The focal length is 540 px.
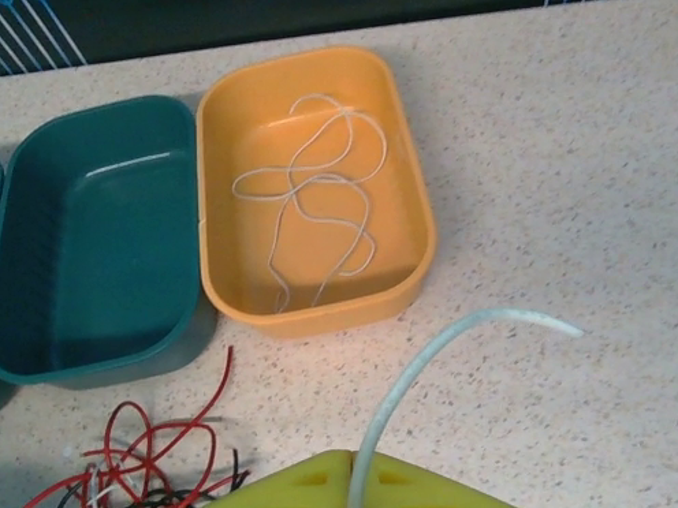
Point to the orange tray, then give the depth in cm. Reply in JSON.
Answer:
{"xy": [405, 179], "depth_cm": 42.1}

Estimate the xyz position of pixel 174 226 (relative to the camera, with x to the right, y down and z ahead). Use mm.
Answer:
(-144, -24, 474)

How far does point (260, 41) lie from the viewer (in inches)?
23.16

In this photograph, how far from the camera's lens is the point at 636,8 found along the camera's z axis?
521 mm

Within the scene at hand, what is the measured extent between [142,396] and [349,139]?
0.28m

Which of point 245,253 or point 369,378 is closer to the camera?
point 369,378

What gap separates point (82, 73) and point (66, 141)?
162 mm

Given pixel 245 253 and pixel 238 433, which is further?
pixel 245 253

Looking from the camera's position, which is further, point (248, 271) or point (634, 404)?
point (248, 271)

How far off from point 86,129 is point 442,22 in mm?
359

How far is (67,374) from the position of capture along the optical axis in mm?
350

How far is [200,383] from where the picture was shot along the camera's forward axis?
40.1 cm

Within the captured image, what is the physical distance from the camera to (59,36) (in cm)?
58.3

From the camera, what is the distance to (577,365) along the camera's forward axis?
36.3 centimetres

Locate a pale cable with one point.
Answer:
(435, 343)

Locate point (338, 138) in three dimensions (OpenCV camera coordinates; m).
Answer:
(0.000, -0.104, 0.491)

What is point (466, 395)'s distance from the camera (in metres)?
0.36

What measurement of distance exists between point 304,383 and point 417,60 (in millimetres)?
334

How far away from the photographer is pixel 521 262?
408mm
